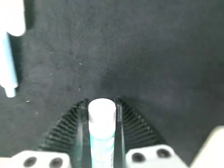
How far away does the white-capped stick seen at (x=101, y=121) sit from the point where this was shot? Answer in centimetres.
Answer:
Somewhere near 11.3 cm.
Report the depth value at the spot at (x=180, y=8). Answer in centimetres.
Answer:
Maybe 9.8 cm.
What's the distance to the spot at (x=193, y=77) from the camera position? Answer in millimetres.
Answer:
It's roughly 120 mm from the lens.
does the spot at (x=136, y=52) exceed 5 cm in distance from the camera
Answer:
Yes
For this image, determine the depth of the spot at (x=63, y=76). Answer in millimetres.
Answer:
About 126 mm.
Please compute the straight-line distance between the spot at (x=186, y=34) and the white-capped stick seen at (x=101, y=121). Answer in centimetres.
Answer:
Straight line: 8.3 cm.
